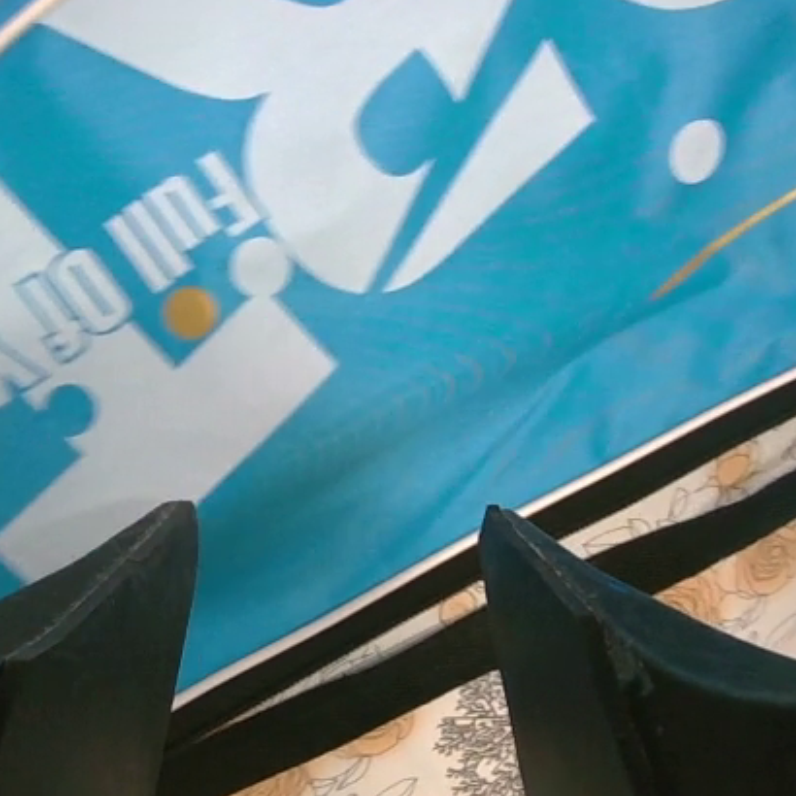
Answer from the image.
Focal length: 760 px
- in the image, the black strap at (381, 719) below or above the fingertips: Below
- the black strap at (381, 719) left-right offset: Right by 0.012 meters
